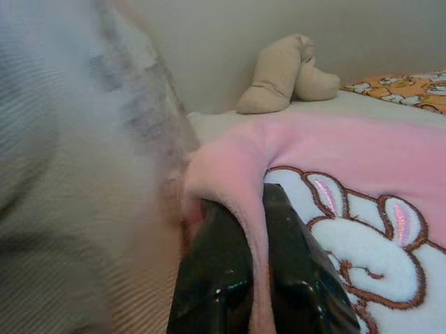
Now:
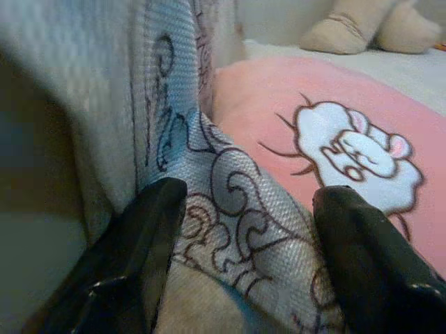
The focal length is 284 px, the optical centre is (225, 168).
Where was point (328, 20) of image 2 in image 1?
[253, 88]
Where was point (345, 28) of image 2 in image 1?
[269, 92]
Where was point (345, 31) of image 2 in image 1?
[270, 94]
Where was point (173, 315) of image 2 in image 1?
out of view
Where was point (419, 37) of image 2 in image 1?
[326, 88]
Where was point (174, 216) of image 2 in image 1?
on the gripper
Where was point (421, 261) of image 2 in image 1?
on the gripper
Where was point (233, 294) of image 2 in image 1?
out of view
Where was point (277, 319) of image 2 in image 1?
out of view
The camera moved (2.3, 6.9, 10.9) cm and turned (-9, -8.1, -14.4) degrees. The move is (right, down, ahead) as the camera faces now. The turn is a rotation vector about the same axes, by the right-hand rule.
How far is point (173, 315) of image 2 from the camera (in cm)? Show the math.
Same point in image 1: out of view, so can't triangulate
Depth ≈ 8.5 cm
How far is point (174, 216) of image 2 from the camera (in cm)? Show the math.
Same point in image 1: it moves with the camera, so can't triangulate
Depth ≈ 9.0 cm
